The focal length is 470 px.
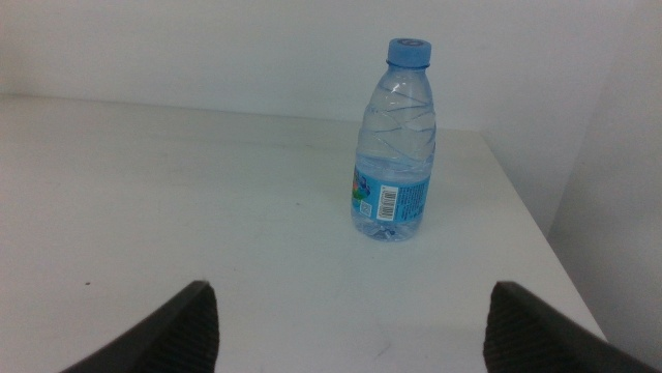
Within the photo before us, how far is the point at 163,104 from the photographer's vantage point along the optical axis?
63.9 cm

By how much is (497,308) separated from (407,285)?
0.870 feet

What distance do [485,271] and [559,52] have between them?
0.35 metres

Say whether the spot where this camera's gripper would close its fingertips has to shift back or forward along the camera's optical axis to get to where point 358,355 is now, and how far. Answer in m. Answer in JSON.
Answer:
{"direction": "forward", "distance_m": 0.190}

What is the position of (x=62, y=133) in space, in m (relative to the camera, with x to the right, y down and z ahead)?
(-0.305, -0.059, 0.534)

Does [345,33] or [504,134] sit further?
[504,134]

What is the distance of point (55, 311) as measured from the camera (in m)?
0.32

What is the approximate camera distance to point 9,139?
0.51 m

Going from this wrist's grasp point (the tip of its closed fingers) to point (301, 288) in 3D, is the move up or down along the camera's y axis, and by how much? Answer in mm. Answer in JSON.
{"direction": "down", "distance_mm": 47}

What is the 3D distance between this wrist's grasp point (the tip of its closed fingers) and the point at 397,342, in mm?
219

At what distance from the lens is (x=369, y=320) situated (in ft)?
1.10

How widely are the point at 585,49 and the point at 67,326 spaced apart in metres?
0.63

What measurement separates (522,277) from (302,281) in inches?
7.22

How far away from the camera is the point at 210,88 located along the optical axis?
24.73 inches

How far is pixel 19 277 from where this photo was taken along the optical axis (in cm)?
34.0

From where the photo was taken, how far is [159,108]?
0.62 m

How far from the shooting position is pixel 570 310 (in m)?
0.36

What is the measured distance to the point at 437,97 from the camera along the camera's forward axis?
24.78 inches

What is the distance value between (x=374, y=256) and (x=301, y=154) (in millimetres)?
189

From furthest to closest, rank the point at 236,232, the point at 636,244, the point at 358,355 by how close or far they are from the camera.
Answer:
1. the point at 636,244
2. the point at 236,232
3. the point at 358,355

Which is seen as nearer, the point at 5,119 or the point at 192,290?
the point at 192,290

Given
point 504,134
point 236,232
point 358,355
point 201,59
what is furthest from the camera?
point 504,134

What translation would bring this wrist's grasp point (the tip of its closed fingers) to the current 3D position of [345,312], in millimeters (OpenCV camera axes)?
(4, 60, 222)

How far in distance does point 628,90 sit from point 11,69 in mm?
778

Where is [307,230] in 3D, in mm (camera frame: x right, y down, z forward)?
(-21, 40, 419)

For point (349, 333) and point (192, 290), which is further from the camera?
point (349, 333)

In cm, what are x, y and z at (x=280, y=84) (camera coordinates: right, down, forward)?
(-6.7, -13.4, 62.4)
